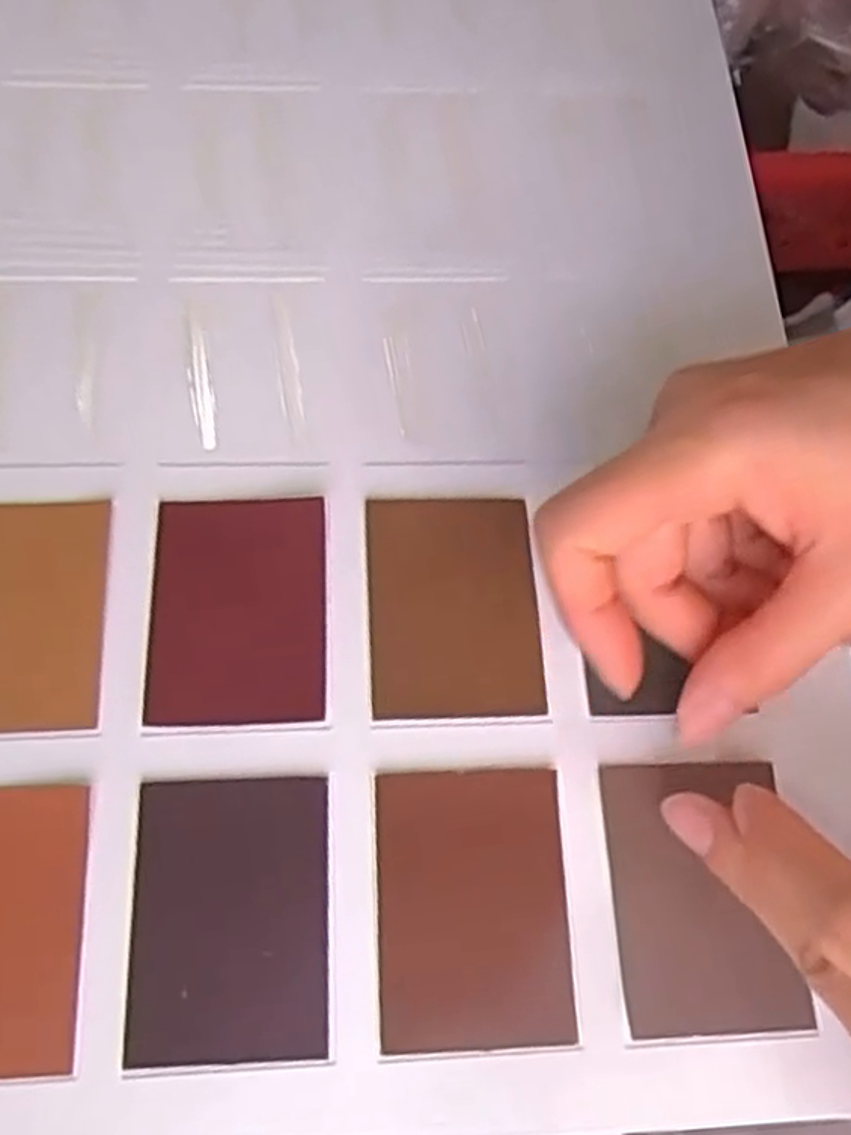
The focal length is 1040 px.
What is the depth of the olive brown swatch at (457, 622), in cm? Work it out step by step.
Edges: (457, 498), (457, 719)
Real span ≈ 6.3 cm
Span in pixels = 719 − 498 = 221 px
Distance from the camera = focal length × real span / span in pixels = 1040 × 6.3 / 221 = 29.6 cm
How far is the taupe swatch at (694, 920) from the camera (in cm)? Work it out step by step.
Edges: (691, 762), (722, 1038)
Real span ≈ 7.2 cm
Span in pixels = √((722 − 691)² + (1038 − 762)²) = 278 px
Distance from the camera = focal length × real span / span in pixels = 1040 × 7.2 / 278 = 26.9 cm
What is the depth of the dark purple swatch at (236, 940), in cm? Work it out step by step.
Edges: (225, 779), (225, 1066)
Real span ≈ 7.1 cm
Span in pixels = 1066 − 779 = 287 px
Distance from the camera = focal length × real span / span in pixels = 1040 × 7.1 / 287 = 25.7 cm
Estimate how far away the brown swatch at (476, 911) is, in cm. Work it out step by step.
Edges: (476, 769), (476, 1054)
Real span ≈ 7.2 cm
Span in pixels = 1054 − 769 = 285 px
Distance from the camera = focal length × real span / span in pixels = 1040 × 7.2 / 285 = 26.3 cm
